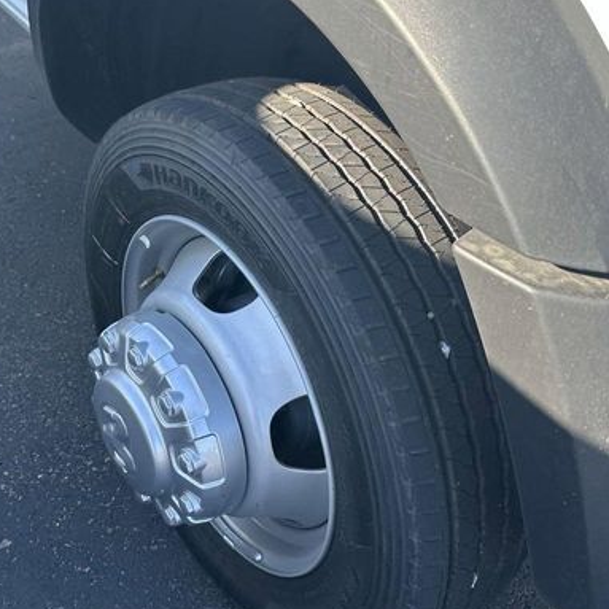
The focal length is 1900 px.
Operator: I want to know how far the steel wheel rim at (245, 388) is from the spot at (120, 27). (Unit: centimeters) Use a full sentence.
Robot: Measured point to point, the steel wheel rim at (245, 388) and the spot at (120, 27) are 63.7 cm apart.
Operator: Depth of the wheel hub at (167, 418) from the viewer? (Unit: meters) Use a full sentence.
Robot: The camera is separated from the wheel hub at (167, 418) by 2.301 m.
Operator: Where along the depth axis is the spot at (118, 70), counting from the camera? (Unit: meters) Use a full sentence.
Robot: The distance from the camera to the spot at (118, 70) is 2.689 m.
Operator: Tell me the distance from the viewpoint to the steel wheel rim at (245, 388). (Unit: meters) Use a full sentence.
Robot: The steel wheel rim at (245, 388) appears at a camera distance of 2.243 m.
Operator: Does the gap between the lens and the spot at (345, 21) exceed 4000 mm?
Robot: no
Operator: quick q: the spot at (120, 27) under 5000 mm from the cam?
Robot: yes
